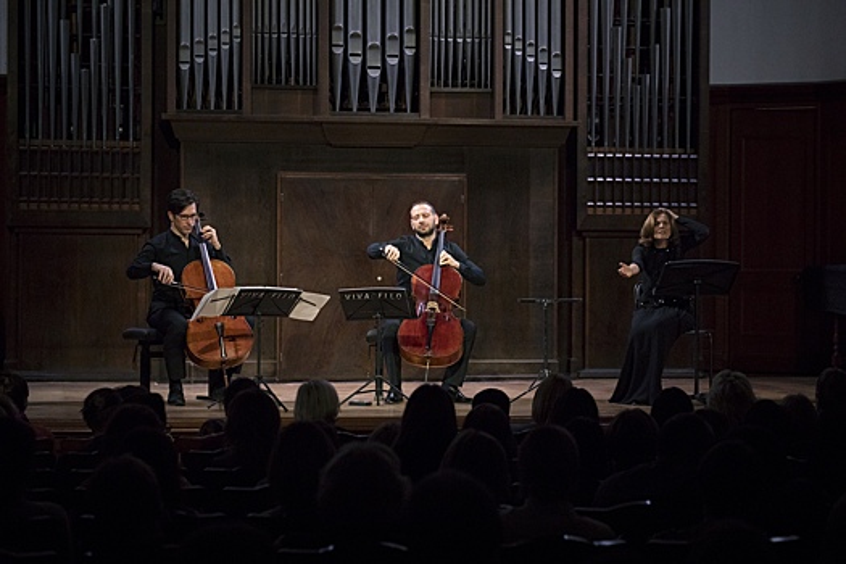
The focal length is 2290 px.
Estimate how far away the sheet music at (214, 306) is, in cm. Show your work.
Opposite edges: (190, 320), (239, 287)
Real size ≈ 36.7 cm
Size in the image = √((239 − 190)² + (320 − 287)²) = 59 px
Depth = focal length × real size ÷ size in the image = 2290 × 36.7 ÷ 59 = 1424.5 cm
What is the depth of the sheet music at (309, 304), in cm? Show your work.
Opposite edges: (288, 317), (330, 296)
Real size ≈ 30.2 cm
Size in the image = √((330 − 288)² + (317 − 296)²) = 47 px
Depth = focal length × real size ÷ size in the image = 2290 × 30.2 ÷ 47 = 1471.4 cm
